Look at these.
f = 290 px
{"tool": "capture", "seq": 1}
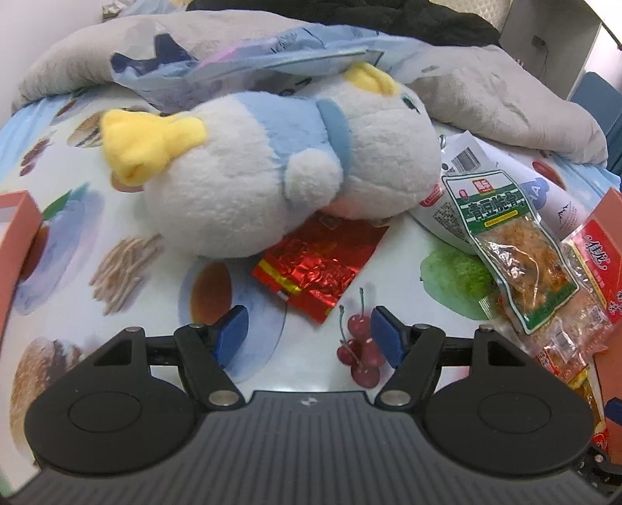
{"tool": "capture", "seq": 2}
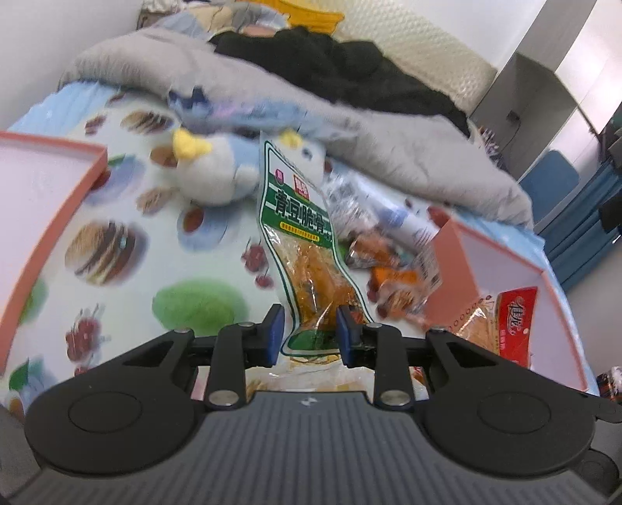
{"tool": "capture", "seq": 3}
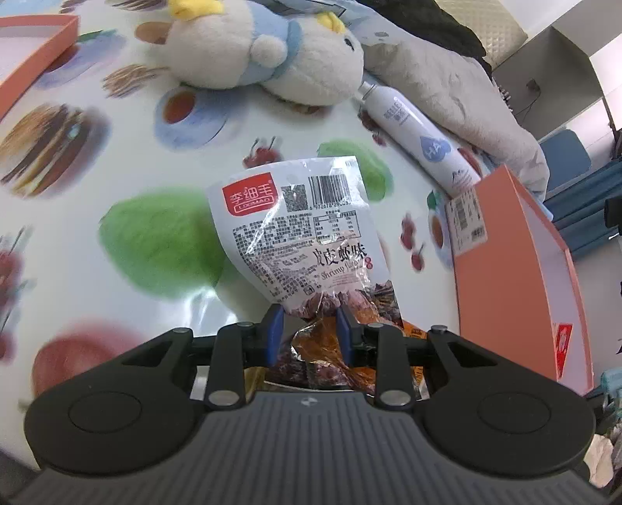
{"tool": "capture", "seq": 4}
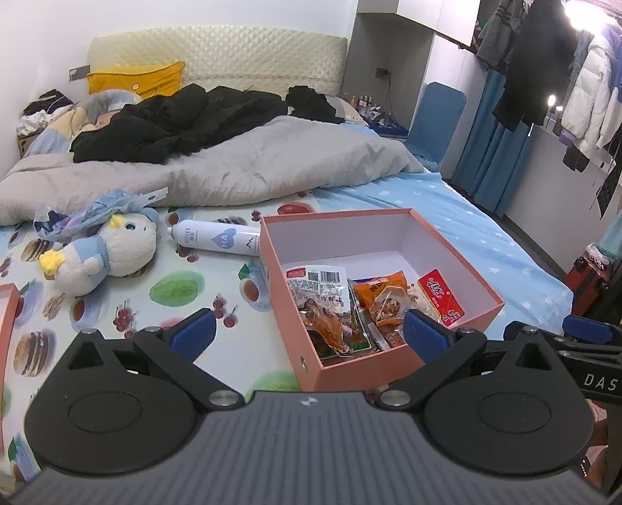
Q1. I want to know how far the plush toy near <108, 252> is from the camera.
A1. 16.7 in.

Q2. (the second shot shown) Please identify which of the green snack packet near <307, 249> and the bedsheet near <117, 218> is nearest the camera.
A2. The green snack packet.

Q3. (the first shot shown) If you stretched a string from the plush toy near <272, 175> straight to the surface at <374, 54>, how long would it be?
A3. 5.2 in.

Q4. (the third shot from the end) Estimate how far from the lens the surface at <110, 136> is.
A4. 15.8 in.

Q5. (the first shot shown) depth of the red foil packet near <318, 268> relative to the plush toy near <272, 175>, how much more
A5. 1.7 in.

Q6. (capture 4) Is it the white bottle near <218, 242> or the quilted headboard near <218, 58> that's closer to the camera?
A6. The white bottle.

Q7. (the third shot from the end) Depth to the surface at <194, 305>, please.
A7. 11.7 in.

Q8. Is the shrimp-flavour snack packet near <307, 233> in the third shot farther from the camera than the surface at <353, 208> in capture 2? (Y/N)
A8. N.

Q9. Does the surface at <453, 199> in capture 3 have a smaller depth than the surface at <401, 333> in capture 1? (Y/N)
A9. N.

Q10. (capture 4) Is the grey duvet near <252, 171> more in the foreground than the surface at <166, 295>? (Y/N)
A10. N.

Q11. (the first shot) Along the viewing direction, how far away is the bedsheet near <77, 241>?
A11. 6.8 in.

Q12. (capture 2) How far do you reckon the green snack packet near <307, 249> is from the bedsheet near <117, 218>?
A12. 11.7 in.

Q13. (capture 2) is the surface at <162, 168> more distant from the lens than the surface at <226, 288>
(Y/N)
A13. Y.

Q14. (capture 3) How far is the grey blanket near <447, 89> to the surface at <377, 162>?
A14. 13.4 in.

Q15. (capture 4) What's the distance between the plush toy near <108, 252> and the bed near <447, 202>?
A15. 39.5 in.

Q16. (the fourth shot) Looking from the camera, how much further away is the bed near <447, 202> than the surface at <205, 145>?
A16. 5.8 in.

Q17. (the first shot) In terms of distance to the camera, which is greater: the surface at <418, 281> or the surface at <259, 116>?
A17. The surface at <418, 281>.

